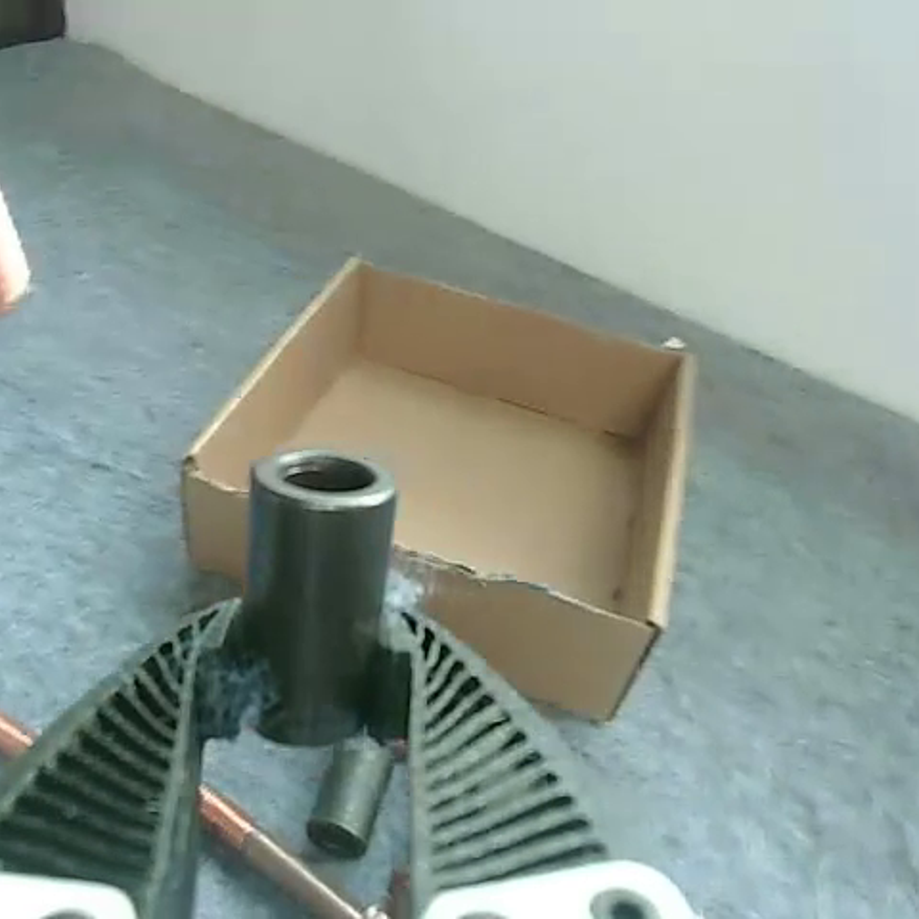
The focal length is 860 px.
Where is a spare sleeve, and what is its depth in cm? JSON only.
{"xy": [347, 801], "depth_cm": 23.5}
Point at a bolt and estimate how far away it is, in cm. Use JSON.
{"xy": [234, 822], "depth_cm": 23.4}
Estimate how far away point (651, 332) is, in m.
0.46
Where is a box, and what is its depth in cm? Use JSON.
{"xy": [487, 450], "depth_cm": 37.0}
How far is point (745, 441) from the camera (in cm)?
39.8
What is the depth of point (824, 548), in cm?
34.9
